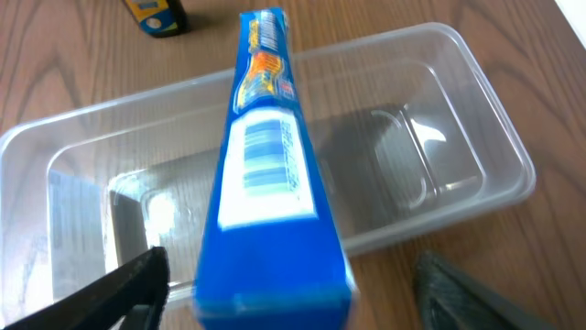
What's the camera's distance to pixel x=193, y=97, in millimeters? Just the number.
214

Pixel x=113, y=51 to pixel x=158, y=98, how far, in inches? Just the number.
6.8

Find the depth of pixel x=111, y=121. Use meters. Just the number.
0.208

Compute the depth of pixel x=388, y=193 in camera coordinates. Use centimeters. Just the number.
27.4

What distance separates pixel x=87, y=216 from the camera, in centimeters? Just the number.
24.0

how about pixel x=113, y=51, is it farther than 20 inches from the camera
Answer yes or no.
No.

